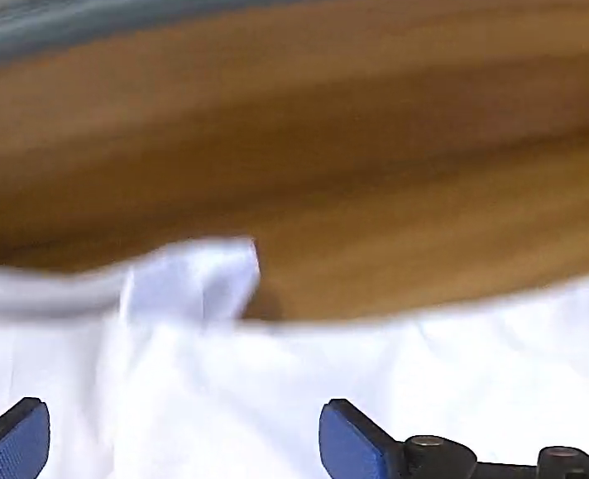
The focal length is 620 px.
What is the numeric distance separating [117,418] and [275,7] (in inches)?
7.49

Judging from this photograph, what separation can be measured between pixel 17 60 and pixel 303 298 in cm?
18.1

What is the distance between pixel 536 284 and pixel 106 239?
241 millimetres

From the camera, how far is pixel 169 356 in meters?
0.26

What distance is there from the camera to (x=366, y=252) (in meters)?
0.34

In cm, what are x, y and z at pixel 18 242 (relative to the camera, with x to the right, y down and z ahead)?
(-15.1, 0.1, 31.9)

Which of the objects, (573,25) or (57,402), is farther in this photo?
(573,25)

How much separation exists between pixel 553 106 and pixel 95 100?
270 mm

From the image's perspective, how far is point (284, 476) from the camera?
0.762ft

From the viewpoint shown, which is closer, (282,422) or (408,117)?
(282,422)

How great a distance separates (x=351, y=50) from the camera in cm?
29.4

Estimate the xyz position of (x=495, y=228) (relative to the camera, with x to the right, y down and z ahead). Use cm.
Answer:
(11.7, -0.7, 34.8)

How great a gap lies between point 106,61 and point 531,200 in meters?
0.26

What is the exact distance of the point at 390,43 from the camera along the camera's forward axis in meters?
0.30

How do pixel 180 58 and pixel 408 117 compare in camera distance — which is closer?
pixel 180 58

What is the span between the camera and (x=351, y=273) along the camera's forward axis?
33.0cm

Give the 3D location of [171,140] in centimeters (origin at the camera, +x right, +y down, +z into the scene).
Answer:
(-6.0, -4.9, 30.1)

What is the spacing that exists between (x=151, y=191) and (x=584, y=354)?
0.775 ft

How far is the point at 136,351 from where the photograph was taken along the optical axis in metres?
0.26

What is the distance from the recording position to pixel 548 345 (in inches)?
10.81

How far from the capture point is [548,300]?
0.28m
